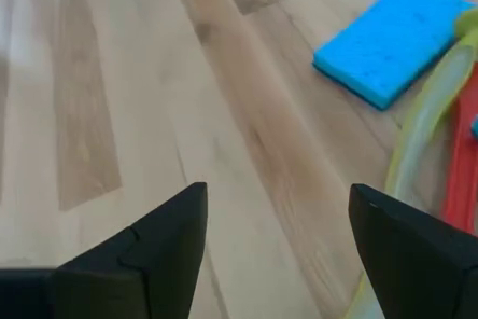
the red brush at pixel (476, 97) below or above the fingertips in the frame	above
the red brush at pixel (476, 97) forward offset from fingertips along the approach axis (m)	0.102
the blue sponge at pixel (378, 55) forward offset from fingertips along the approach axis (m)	0.143
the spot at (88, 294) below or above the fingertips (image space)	below
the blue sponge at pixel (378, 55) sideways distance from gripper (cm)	right 7.9
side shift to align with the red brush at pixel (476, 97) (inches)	right 4.9
